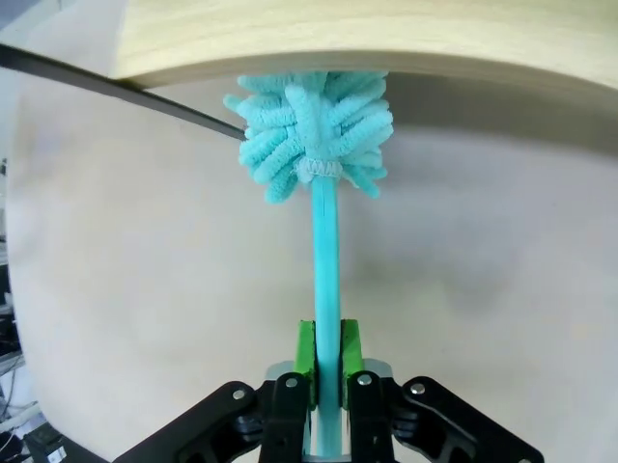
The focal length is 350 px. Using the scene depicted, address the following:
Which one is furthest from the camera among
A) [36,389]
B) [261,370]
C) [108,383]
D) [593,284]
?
[36,389]

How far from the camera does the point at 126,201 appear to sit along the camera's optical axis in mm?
311

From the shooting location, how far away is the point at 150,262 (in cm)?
30.7

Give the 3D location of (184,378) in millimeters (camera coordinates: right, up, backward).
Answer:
(-110, -132, -310)

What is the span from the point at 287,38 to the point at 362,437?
107mm

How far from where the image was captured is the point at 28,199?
392 millimetres

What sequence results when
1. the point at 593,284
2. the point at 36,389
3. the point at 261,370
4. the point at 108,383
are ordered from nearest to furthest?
the point at 593,284, the point at 261,370, the point at 108,383, the point at 36,389

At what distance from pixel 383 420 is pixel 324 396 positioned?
3.7cm

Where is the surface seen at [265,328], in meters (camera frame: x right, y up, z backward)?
(-0.027, -0.068, -0.269)

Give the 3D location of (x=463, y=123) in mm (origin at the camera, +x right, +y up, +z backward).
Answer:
(105, 75, -200)

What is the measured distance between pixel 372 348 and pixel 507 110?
7.37 inches

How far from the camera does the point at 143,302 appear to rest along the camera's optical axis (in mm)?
318

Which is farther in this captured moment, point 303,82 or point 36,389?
point 36,389

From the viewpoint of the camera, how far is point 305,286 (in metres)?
0.252

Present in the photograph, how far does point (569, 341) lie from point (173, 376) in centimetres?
34.2

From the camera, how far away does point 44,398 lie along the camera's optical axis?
461mm

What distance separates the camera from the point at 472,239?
0.676ft

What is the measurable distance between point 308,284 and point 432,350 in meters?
0.100

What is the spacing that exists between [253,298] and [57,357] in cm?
37.0

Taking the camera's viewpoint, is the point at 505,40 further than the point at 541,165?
No

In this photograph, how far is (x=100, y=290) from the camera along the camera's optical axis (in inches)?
13.50

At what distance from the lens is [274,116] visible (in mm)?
119

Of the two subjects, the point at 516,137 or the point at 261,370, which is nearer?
the point at 516,137
